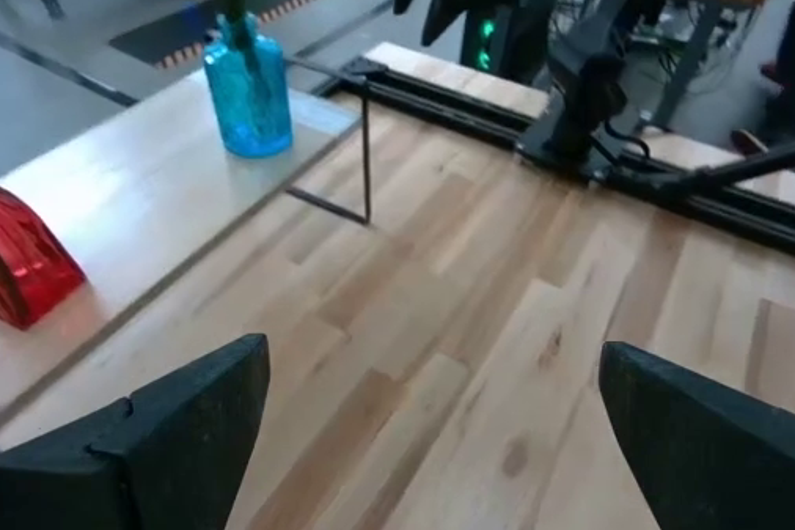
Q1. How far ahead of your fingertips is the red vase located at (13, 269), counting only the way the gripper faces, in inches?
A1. About 7.5 in.

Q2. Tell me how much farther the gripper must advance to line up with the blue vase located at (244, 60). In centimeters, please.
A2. About 33.6 cm.

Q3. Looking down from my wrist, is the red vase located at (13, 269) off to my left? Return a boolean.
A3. True

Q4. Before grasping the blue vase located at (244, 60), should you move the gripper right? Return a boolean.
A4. False

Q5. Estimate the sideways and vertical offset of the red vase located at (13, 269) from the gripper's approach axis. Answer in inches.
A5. 9.5 in to the left; 1.8 in down.

